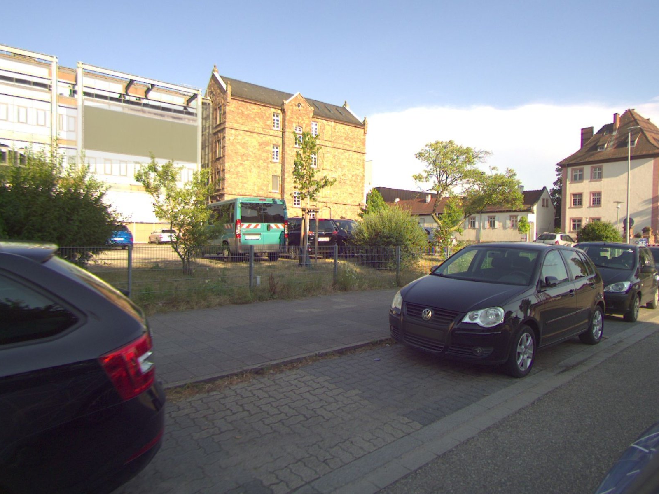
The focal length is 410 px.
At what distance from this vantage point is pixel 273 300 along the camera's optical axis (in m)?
8.69

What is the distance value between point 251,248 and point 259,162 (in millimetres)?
43810

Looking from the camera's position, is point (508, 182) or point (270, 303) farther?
point (508, 182)

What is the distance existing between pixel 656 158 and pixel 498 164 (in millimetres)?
45745

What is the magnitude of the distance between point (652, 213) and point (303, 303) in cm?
5802

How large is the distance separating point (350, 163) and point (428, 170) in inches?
1769

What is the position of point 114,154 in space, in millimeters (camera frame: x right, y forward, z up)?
(-21853, 40725, 9029)

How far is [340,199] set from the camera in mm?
58801

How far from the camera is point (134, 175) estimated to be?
1001 cm

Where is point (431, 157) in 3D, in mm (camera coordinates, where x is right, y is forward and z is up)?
(3955, 16150, 3364)

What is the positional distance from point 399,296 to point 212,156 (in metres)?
49.6

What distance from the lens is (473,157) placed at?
1559cm

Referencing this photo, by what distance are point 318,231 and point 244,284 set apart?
626 centimetres

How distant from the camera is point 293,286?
9437mm

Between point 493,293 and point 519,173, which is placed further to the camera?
point 519,173

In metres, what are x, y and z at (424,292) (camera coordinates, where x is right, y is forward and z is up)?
(1.15, 5.04, -0.53)

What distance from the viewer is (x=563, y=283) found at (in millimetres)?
5242

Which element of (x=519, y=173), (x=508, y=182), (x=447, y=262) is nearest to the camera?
(x=447, y=262)

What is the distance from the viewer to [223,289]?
8.77m

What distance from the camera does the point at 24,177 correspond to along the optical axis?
7.27m

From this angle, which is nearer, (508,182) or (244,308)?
(244,308)

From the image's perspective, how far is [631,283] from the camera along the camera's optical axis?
7.89 meters

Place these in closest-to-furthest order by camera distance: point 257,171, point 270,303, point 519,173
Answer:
point 270,303 → point 519,173 → point 257,171
